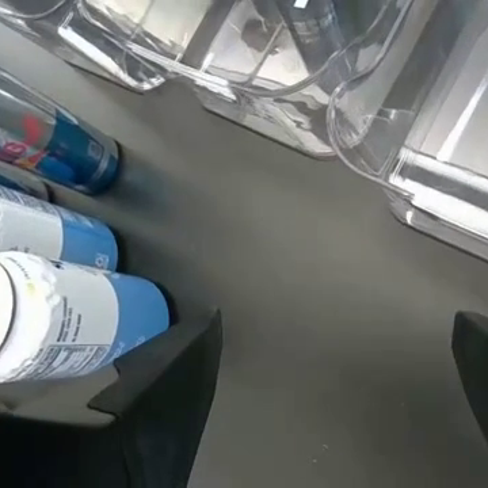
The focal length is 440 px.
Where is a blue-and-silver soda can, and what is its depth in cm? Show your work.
Position in the image: (34, 317)
Endpoints: (47, 260), (47, 378)
Apparent size = 378 - 260 = 118 px
Real size ≈ 6.0 cm
Distance from the camera = focal length * real size / apparent size = 440 * 6.0 / 118 = 22.4 cm
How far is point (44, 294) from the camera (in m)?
0.210
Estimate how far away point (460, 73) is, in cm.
28.1
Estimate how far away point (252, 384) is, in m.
0.283
